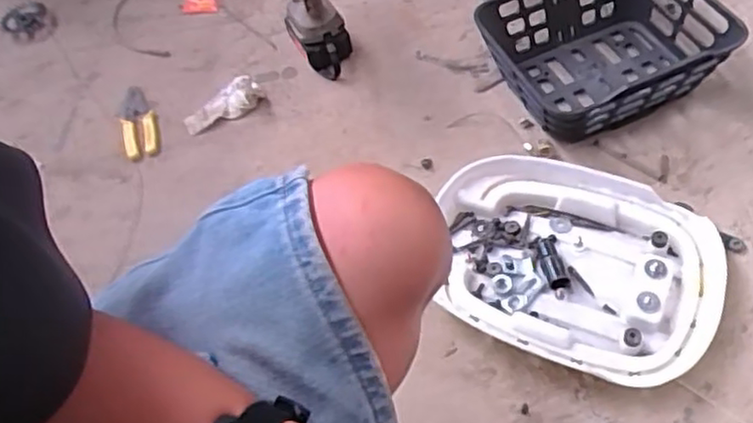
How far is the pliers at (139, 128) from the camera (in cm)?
106.0
